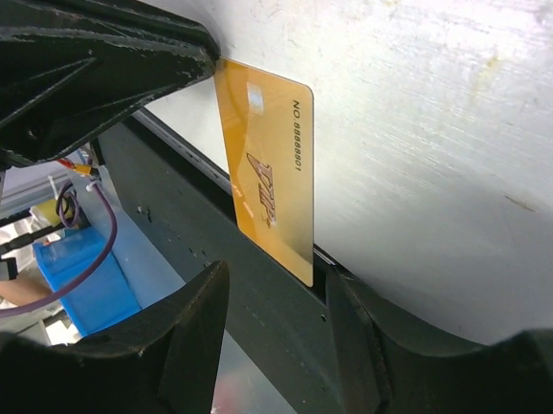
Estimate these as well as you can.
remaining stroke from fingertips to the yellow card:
0.029 meters
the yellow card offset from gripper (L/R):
left: 0.004 meters
